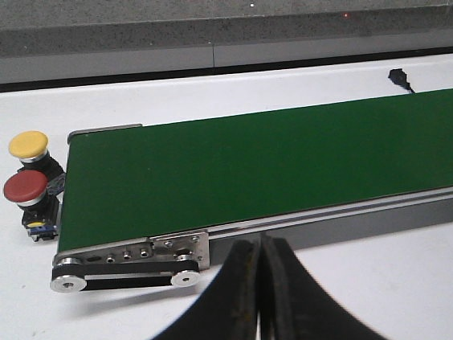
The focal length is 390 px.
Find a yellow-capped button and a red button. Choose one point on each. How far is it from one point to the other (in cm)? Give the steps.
Yellow-capped button: pixel (29, 144), depth ≈ 41.7 cm
Red button: pixel (26, 185), depth ≈ 38.1 cm
Difference in the image plane ≈ 4.6 cm
Depth difference = 41.7 - 38.1 = 3.6 cm
Straight-line distance = √(difference in the image plane² + depth difference²) = √(4.6² + 3.6²) = 5.8 cm
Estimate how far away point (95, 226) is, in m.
0.358
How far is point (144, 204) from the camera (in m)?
0.376
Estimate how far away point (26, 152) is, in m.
0.411
